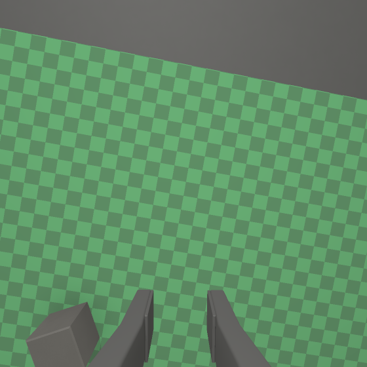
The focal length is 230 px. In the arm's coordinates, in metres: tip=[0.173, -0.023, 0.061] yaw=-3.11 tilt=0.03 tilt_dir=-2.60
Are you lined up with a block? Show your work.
Block: pixel (64, 338)
Spot straight below the gripper: (178, 246)
Offset right in the picture ~ -0.100 m
Offset up in the picture ~ -0.069 m
Picture right, in the arm's axes = (cos(yaw), sin(yaw)) = (cos(-3.11), sin(-3.11)) = (-1.000, -0.032)
Picture up, in the arm's axes = (-sin(yaw), cos(yaw)) = (0.032, -1.000)
Move = offset right * picture right + offset up * picture up = -0.100 * (-1.000, -0.032) + (-0.069) * (0.032, -1.000) = (0.098, 0.072) m
Goal = tip + move = (0.173, -0.023) + (0.098, 0.072) = (0.271, 0.049) m
Length of the move = sqrt(0.098**2 + 0.072**2) = 0.122 m
Lined up (within 0.02 m)? 0.122 >= 0.02, so no
